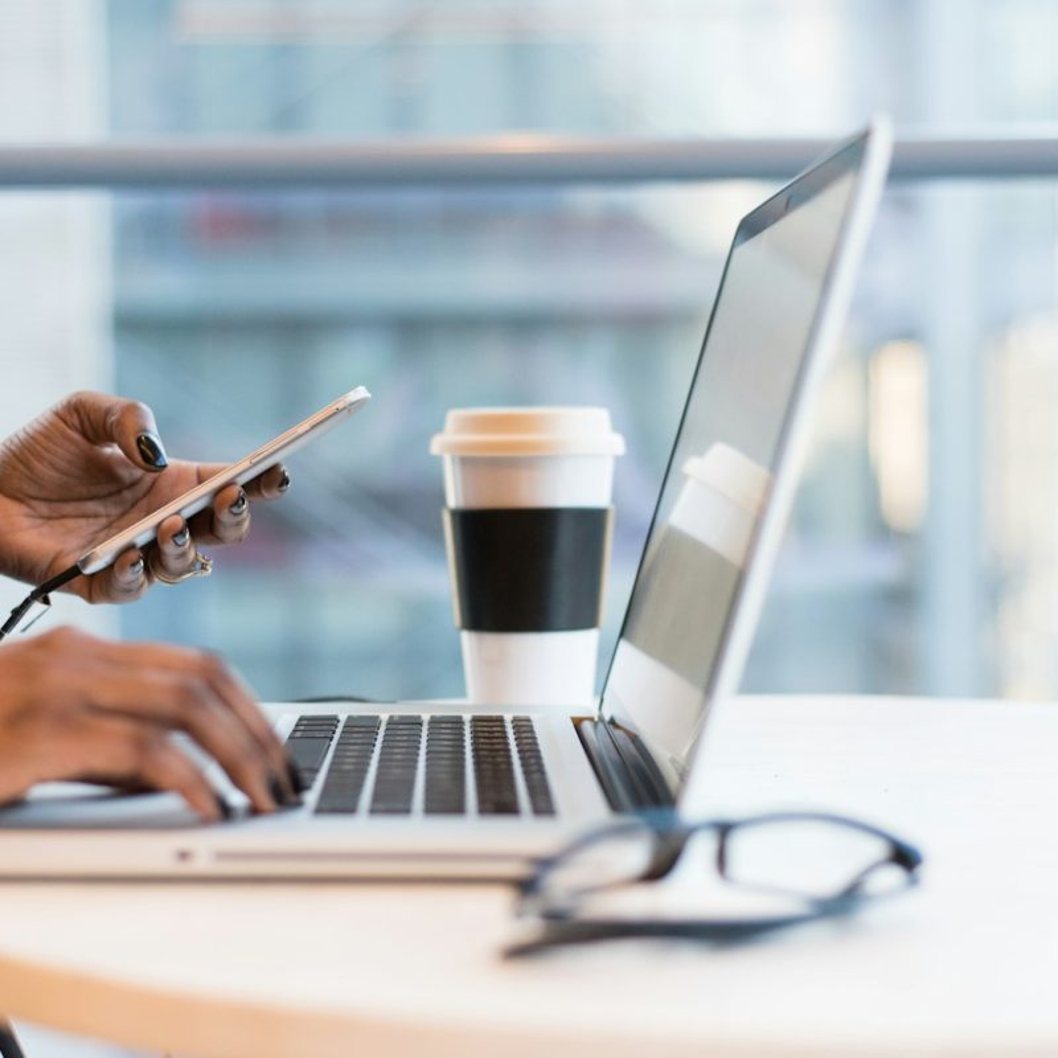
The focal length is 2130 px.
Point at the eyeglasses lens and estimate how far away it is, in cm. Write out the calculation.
Pixel: (807, 857)
Endpoints: (726, 852), (906, 876)
Apparent size = sqrt((906 - 726)**2 + (876 - 852)**2) = 182 px
Real size ~ 6.0 cm
Distance from the camera = focal length * real size / apparent size = 2130 * 6.0 / 182 = 70.2 cm
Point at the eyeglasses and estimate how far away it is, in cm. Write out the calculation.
Pixel: (737, 858)
Endpoints: (523, 894), (919, 854)
Apparent size = sqrt((919 - 523)**2 + (894 - 854)**2) = 398 px
Real size ~ 12.5 cm
Distance from the camera = focal length * real size / apparent size = 2130 * 12.5 / 398 = 66.9 cm
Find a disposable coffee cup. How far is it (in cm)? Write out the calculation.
Pixel: (528, 548)
Endpoints: (528, 407), (530, 704)
Apparent size = sqrt((530 - 528)**2 + (704 - 407)**2) = 297 px
Real size ~ 14.5 cm
Distance from the camera = focal length * real size / apparent size = 2130 * 14.5 / 297 = 104.0 cm
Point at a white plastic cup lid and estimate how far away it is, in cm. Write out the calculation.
Pixel: (528, 431)
Endpoints: (434, 435), (619, 434)
Apparent size = sqrt((619 - 434)**2 + (435 - 434)**2) = 185 px
Real size ~ 9.0 cm
Distance from the camera = focal length * real size / apparent size = 2130 * 9.0 / 185 = 103.6 cm
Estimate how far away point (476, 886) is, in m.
0.681
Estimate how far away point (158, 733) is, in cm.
70.0
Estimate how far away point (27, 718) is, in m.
0.704
